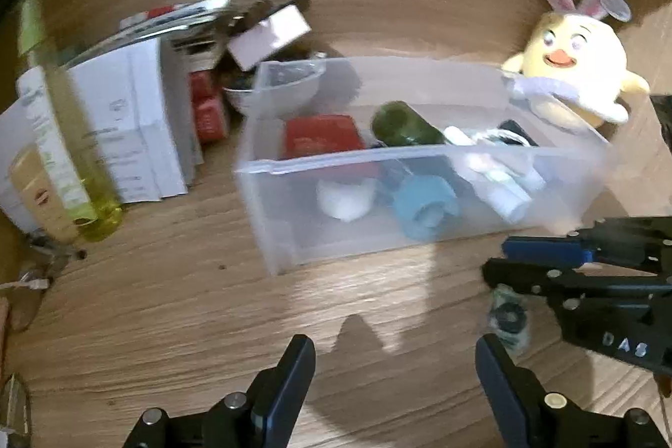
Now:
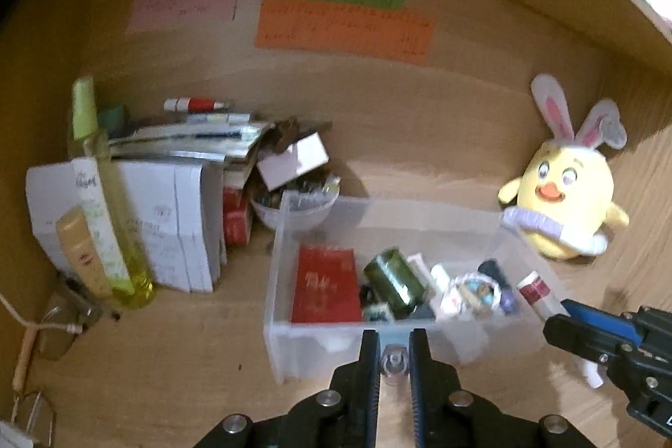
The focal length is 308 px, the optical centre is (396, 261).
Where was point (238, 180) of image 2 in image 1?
[205, 61]
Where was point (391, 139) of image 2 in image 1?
[378, 14]
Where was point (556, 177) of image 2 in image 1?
[564, 43]
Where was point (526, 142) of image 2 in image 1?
[524, 17]
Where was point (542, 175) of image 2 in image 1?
[548, 42]
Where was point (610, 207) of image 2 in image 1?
[626, 75]
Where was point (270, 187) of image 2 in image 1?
[244, 68]
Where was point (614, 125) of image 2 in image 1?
[615, 0]
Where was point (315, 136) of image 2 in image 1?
[292, 8]
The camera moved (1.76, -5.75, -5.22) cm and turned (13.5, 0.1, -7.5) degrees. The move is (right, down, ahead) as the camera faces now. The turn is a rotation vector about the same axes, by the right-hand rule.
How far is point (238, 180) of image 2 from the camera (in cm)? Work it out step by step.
In image 1: (205, 61)
Lens distortion: too large to triangulate
Estimated depth ≈ 26.3 cm
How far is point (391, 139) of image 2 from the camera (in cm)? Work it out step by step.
In image 1: (378, 14)
Lens distortion: too large to triangulate
Estimated depth ≈ 39.3 cm
